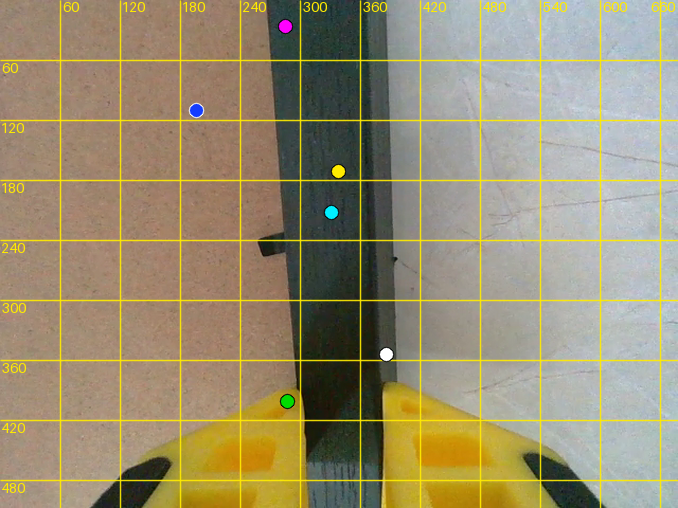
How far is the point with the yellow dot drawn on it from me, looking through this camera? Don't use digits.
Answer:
seventy-nine millimetres
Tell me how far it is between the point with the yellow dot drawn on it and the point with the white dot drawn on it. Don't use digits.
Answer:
forty-one millimetres
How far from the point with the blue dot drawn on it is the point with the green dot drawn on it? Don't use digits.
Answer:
seventy-eight millimetres
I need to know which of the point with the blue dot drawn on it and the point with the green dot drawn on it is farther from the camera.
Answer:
the point with the blue dot drawn on it
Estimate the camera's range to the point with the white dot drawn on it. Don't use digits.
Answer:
ninety-two millimetres
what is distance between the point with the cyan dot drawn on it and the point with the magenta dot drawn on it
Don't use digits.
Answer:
thirty-five millimetres
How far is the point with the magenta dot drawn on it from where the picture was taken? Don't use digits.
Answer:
seventy-seven millimetres
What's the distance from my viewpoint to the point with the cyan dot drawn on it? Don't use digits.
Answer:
eighty-one millimetres
